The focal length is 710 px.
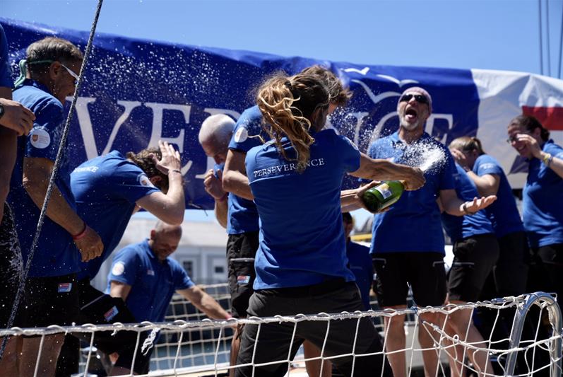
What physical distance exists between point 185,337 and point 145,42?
282 inches

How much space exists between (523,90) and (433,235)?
10.4 ft

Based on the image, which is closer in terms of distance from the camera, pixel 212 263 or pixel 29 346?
pixel 29 346

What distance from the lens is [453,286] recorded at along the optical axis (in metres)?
4.96

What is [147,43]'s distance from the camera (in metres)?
5.32

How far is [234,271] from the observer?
388 cm

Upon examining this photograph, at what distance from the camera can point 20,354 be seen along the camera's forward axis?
3116 millimetres

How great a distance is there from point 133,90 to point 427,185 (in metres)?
2.30

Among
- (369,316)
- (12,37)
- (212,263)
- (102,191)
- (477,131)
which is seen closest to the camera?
(369,316)

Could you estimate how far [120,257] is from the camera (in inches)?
202

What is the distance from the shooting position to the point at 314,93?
277 cm

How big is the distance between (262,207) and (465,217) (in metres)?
2.80

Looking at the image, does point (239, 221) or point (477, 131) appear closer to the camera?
point (239, 221)

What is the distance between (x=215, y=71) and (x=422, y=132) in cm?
185

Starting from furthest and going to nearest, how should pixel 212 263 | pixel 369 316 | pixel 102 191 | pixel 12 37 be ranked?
pixel 212 263
pixel 12 37
pixel 102 191
pixel 369 316

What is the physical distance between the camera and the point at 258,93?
2.84 meters

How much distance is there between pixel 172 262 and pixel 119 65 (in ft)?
5.09

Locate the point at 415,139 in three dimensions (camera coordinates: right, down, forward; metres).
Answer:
(0.85, -0.31, 4.53)

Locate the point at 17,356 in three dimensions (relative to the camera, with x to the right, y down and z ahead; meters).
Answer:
(-1.11, 0.71, 2.99)

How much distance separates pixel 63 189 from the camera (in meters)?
3.21

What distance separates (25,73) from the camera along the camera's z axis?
328 cm

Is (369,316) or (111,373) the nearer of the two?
(369,316)

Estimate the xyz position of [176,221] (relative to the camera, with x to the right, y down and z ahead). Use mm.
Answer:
(-548, 170, 3727)
